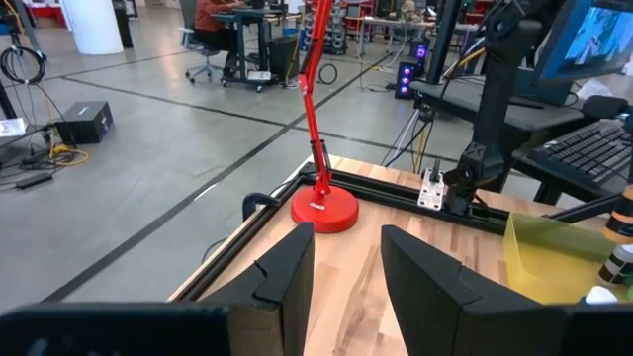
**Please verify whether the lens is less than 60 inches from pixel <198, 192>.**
No.

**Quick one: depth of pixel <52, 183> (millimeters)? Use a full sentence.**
Pixel <52, 183> is at a depth of 2212 millimeters.

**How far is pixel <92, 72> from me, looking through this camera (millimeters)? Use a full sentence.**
The camera sees pixel <92, 72> at a depth of 4495 millimeters.

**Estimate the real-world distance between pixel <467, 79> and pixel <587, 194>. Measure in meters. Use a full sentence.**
The 3D distance between pixel <467, 79> and pixel <587, 194> comes to 0.628 meters.

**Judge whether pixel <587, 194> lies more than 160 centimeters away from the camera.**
No.

